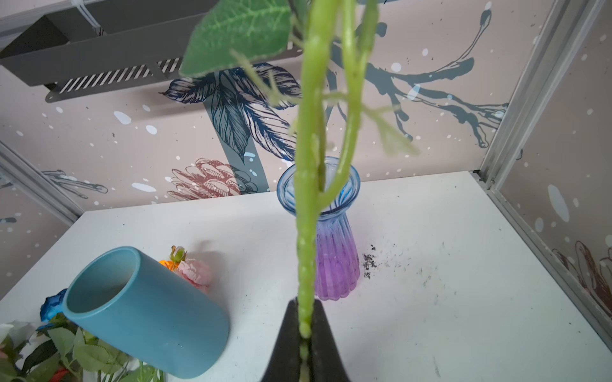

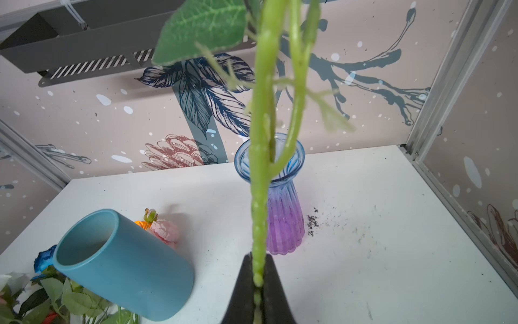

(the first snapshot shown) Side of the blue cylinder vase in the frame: left.
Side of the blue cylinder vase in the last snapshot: left.
